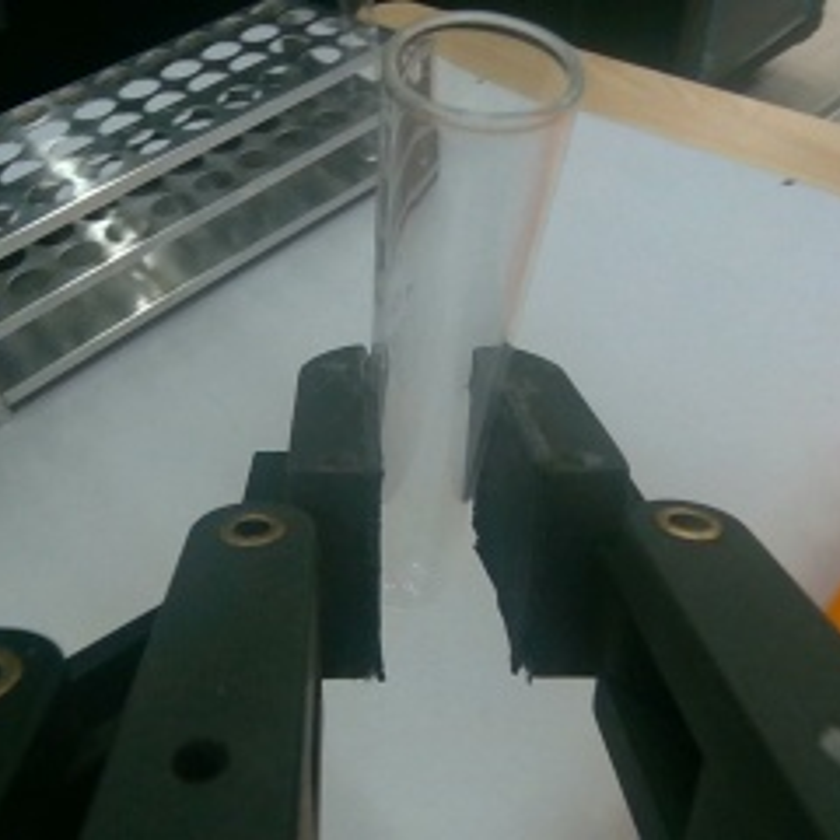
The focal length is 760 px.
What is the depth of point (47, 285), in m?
0.305
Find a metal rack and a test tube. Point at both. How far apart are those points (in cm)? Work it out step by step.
Metal rack: at (85, 208), depth ≈ 29.4 cm
Test tube: at (481, 75), depth ≈ 6.8 cm
Offset across the image ≈ 13.0 cm
Depth offset = 29.4 − 6.8 = 22.6 cm
Distance = √(offset across the image² + depth offset²) = √(13.0² + 22.6²) = 26.1 cm
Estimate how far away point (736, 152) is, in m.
0.421
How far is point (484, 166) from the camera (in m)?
0.062
